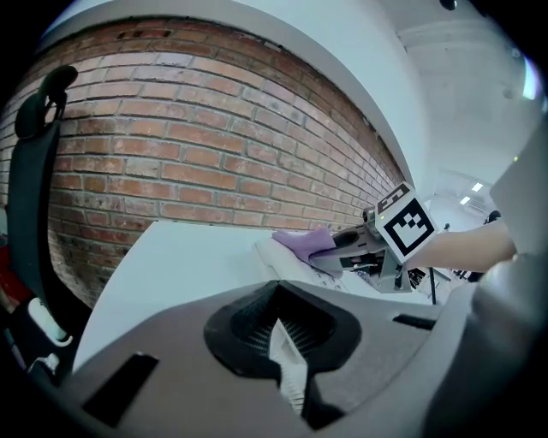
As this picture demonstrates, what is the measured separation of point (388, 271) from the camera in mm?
133

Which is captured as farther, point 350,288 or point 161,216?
point 161,216

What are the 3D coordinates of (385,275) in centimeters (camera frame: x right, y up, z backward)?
(14.9, -7.7, -13.5)

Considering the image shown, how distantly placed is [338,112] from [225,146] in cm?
53.6

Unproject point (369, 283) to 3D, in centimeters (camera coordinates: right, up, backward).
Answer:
(28.1, -19.5, -31.3)

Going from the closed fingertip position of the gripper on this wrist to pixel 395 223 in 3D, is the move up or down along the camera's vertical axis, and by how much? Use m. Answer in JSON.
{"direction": "up", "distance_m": 0.048}

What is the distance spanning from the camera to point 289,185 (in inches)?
19.57

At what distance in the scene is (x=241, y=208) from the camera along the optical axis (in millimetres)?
445

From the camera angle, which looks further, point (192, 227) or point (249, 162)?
point (249, 162)

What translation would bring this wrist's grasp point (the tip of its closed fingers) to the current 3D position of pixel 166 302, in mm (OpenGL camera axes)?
(-170, -72, -29)

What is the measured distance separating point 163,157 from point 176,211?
16.7 cm

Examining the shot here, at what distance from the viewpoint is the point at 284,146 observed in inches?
16.96

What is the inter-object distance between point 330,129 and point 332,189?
285mm

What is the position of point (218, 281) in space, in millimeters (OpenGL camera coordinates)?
(-107, -120, -218)

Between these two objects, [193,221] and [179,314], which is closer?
[179,314]

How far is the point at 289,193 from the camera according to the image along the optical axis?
20.16 inches

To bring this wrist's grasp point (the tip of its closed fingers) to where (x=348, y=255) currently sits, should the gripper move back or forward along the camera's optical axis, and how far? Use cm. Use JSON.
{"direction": "forward", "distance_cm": 5.7}

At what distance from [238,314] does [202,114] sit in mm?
460

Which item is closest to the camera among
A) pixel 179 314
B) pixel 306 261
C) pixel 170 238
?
pixel 179 314

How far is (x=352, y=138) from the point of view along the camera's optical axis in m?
0.56

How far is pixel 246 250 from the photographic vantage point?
34.9cm

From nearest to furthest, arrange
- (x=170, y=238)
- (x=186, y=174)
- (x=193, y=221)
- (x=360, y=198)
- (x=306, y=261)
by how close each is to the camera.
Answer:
(x=306, y=261), (x=170, y=238), (x=186, y=174), (x=193, y=221), (x=360, y=198)

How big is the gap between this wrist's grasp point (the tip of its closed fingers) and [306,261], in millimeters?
132

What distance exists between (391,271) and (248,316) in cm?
18.2

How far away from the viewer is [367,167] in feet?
2.27

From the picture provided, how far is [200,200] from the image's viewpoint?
375mm

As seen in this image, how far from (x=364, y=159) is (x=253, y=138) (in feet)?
2.21
